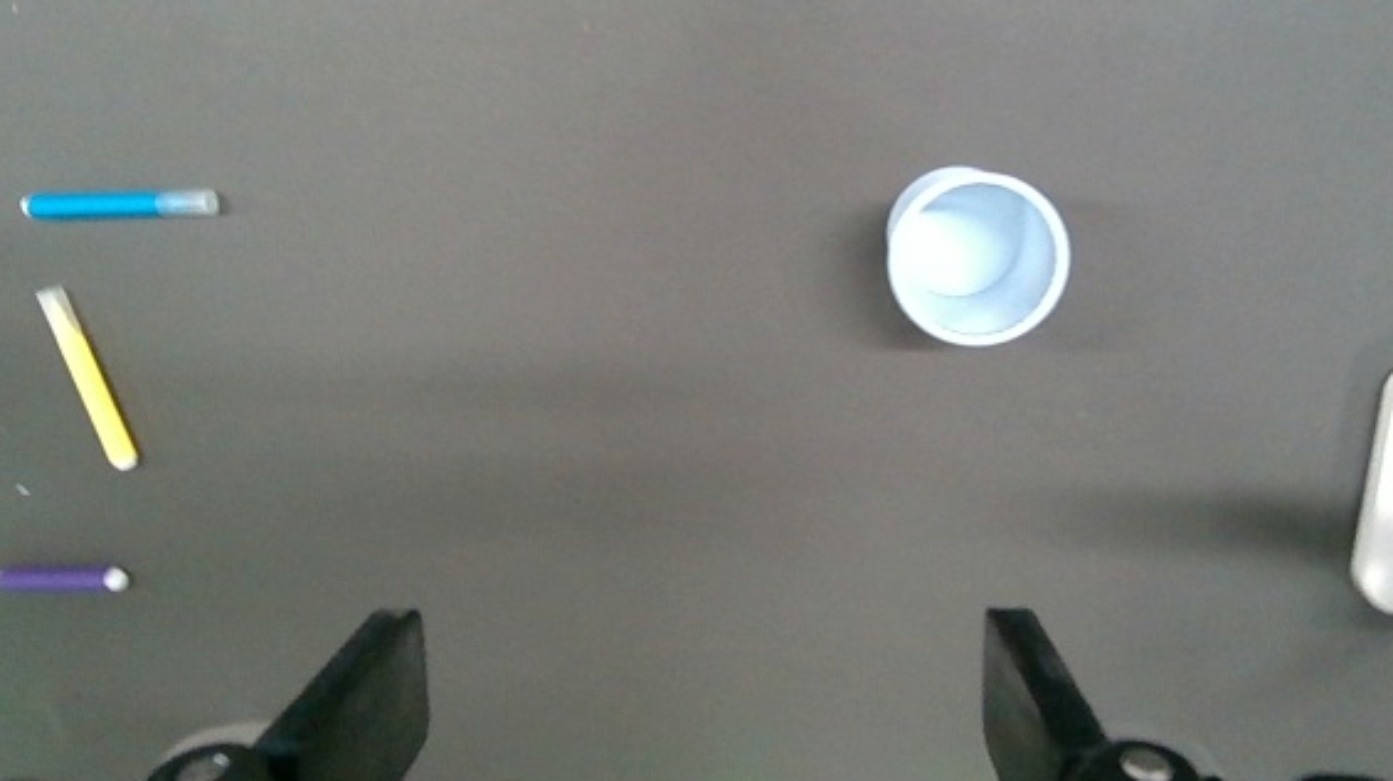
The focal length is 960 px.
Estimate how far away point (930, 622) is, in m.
0.637
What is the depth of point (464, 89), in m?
0.591
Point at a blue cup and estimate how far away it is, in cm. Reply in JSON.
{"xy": [977, 257], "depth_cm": 56.4}
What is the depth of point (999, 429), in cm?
60.5
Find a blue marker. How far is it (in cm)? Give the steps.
Position in the image: (117, 205)
Edge pixels: (20, 205), (220, 205)
Size in pixels = 220 - 20 = 200 px
Real size ≈ 13.6 cm
Distance = focal length × real size / size in pixels = 960 × 13.6 / 200 = 65.3 cm
